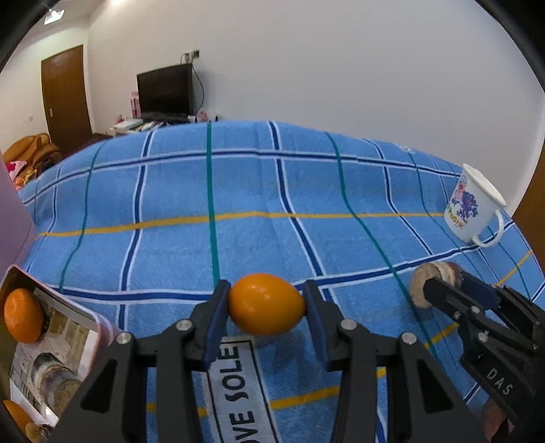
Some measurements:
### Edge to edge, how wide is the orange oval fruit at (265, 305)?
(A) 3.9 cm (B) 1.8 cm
(A)

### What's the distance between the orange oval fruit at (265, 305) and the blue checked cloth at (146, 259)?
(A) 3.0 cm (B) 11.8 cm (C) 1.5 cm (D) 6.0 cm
(B)

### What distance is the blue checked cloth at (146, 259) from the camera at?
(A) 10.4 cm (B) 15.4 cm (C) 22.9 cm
(B)

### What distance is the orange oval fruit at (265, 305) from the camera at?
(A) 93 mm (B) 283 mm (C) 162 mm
(A)

